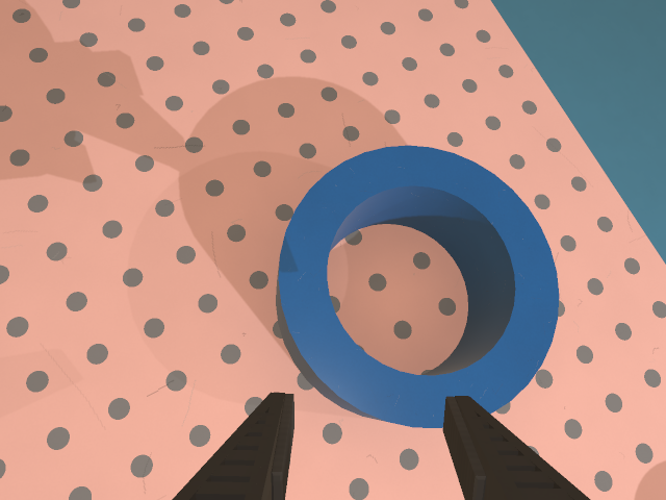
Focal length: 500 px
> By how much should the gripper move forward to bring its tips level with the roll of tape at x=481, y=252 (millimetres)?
96
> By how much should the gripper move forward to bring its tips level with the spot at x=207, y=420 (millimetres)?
66
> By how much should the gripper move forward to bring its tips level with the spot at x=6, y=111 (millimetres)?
131
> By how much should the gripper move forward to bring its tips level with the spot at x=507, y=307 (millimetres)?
70
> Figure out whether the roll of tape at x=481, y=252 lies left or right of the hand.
right
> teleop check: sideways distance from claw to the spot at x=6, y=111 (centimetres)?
left by 17.0
